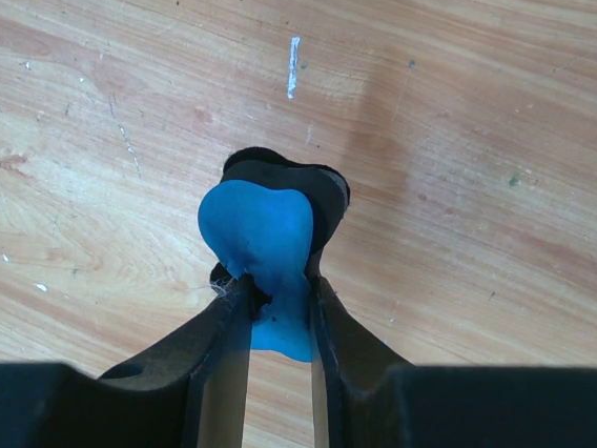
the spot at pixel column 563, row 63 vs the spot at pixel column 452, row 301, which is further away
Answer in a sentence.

Of the two, the spot at pixel column 563, row 63 and the spot at pixel column 452, row 301, the farther is the spot at pixel column 452, row 301.

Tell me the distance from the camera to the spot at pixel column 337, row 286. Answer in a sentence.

The z-distance from the camera to the spot at pixel column 337, row 286 is 8.8 inches.

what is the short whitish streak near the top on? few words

On the wood-grain surface

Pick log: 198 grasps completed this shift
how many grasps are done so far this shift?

198 grasps have been completed this shift.

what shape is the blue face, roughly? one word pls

Hourglass

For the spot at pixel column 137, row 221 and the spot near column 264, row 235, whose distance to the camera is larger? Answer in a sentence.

Of the spot at pixel column 137, row 221 and the spot near column 264, row 235, the one with the larger depth is the spot at pixel column 137, row 221.

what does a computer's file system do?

It organizes how files are stored, named and found on a drive.

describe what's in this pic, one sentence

Two dark gripper fingers are around a blue and black object with a pinched middle, over a scuffed wood-grain surface.

